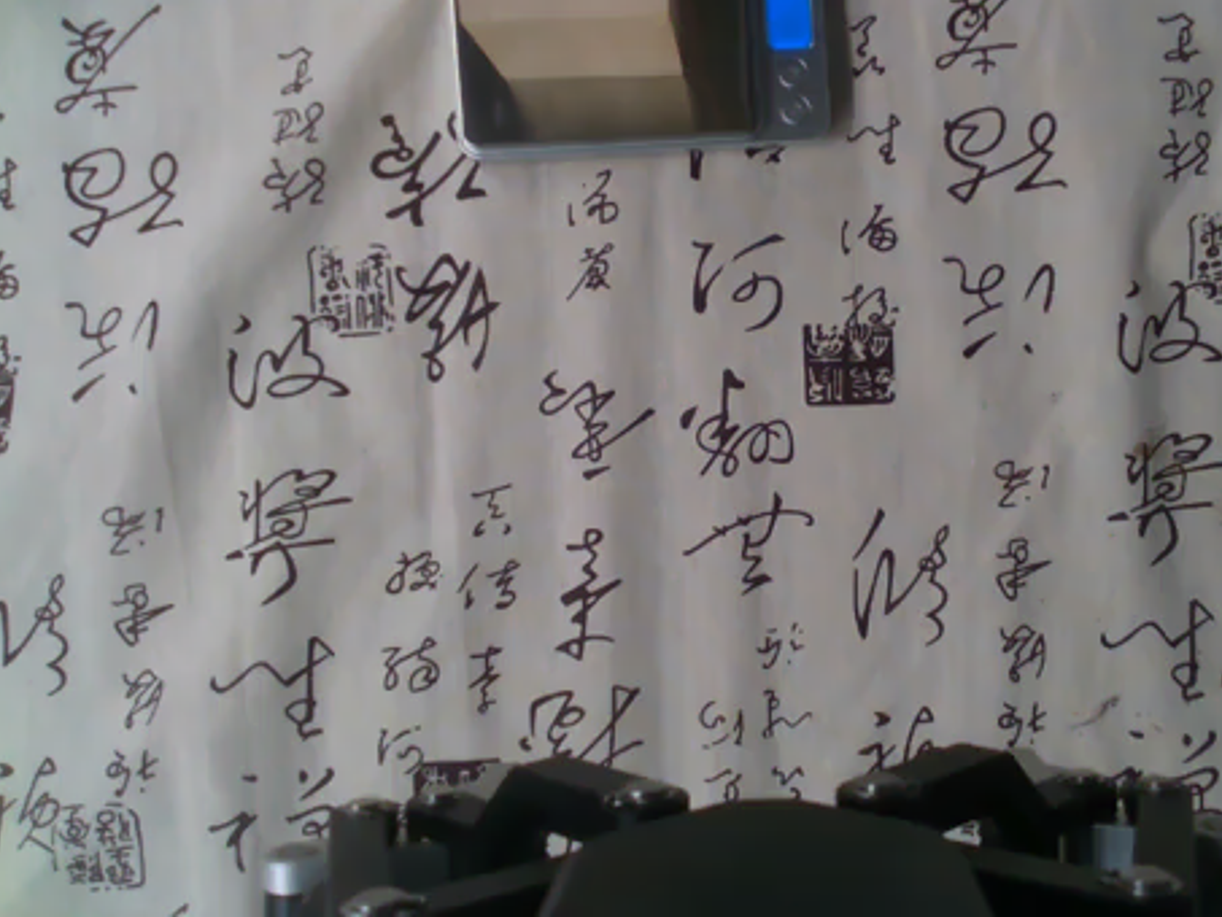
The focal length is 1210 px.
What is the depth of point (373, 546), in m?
0.414
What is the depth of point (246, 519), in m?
0.413
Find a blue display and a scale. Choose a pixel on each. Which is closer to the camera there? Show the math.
Blue display: at (780, 31), depth ≈ 41.0 cm
Scale: at (635, 49), depth ≈ 36.8 cm
Comparison: 36.8 < 41.0
Closer to the camera: scale
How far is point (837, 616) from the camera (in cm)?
41.7
